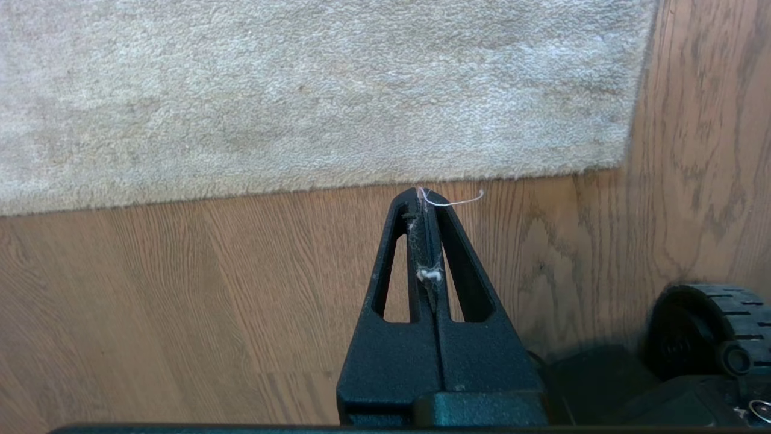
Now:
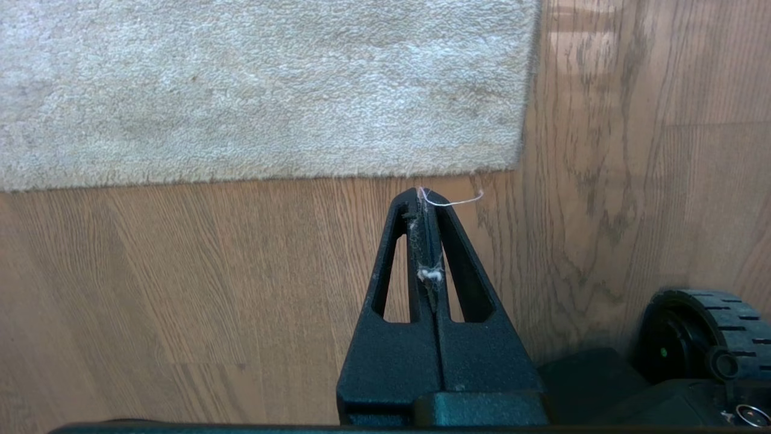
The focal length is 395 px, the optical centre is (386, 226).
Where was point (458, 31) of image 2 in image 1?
[574, 29]
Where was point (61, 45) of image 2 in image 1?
[171, 61]
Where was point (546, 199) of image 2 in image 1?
[650, 195]
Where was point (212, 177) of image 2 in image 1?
[312, 186]
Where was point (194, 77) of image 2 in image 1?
[301, 86]
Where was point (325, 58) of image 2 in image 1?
[435, 62]
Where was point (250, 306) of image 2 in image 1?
[341, 313]
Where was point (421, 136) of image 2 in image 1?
[533, 137]
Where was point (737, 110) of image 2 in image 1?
out of view
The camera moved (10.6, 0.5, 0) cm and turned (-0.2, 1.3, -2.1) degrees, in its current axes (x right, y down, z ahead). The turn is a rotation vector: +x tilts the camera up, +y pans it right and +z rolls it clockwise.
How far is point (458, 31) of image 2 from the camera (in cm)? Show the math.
In image 1: (574, 29)
Lens distortion: small
Corrected for the turn = (574, 29) rotated by (0.2, -1.3, 2.1) degrees = (570, 36)
Disparity in x = 570 - 458 = 112 px
Pixels from centre = 570 - 386 = 184 px
Depth = (focal length · move right - pixels from centre · move ahead) / disparity = (395 · 10.6 - 184 · 0) / 112 = (4187 - 0) / 112 = 4187 / 112 = 37.4 cm
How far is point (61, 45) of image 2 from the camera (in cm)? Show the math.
In image 1: (171, 61)
Lens distortion: small
Corrected for the turn = (171, 61) rotated by (0.2, -1.3, 2.1) degrees = (165, 49)
Disparity in x = 165 - 61 = 104 px
Pixels from centre = 165 - 386 = -221 px
Depth = (focal length · move right - pixels from centre · move ahead) / disparity = (395 · 10.6 - (-221) · 0) / 104 = (4187 - 0) / 104 = 4187 / 104 = 40.3 cm
